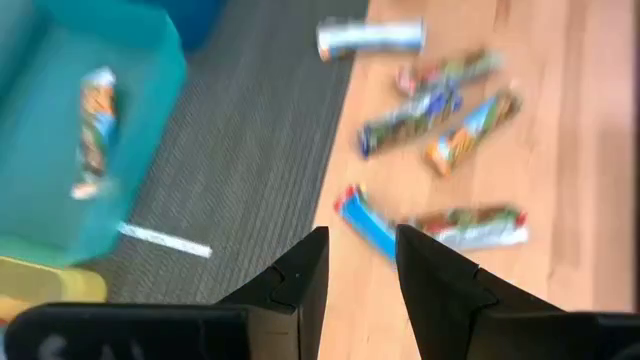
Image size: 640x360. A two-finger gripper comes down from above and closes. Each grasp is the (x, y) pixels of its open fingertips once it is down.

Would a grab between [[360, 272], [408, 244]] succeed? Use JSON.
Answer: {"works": false, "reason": "slips"}

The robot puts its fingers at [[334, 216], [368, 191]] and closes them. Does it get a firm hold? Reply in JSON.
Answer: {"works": true}

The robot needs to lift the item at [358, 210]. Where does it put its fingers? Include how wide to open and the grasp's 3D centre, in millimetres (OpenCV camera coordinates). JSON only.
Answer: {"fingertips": [[348, 236], [383, 209]], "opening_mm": 48, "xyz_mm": [46, 41, 338]}

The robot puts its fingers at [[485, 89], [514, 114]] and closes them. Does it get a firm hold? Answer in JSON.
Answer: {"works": false, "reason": "off_balance"}

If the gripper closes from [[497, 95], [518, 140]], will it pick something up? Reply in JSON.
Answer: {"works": false, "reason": "off_balance"}

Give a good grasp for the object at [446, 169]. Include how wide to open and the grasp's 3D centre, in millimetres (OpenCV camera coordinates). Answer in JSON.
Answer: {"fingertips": [[455, 114], [488, 148]], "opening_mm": 54, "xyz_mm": [172, -60, 372]}

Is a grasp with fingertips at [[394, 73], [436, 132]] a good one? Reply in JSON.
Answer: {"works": true}

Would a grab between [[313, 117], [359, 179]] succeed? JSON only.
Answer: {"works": false, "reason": "misses"}

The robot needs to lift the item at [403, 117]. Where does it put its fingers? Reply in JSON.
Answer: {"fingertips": [[397, 70], [444, 125]]}

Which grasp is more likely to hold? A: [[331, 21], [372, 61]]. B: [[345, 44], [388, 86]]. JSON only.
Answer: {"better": "A", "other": "finger_hits_object"}

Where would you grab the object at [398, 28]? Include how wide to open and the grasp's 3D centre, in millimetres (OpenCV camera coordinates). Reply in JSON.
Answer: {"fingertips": [[348, 63], [380, 23]], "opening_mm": 73, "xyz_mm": [52, -173, 396]}

